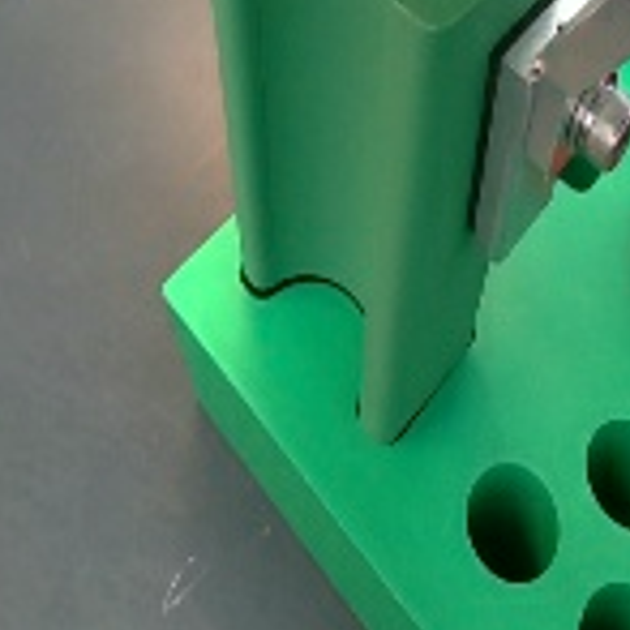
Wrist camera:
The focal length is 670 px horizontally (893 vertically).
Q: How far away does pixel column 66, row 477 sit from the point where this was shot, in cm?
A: 22.8 centimeters
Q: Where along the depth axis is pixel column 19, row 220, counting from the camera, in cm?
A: 27.6 centimeters
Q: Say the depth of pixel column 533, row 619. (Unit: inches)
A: 5.9 inches
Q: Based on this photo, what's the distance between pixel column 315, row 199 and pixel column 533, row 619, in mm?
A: 91 millimeters
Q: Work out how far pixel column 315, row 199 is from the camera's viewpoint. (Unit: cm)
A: 17.5 centimeters
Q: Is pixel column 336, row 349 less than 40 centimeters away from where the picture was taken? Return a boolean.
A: true
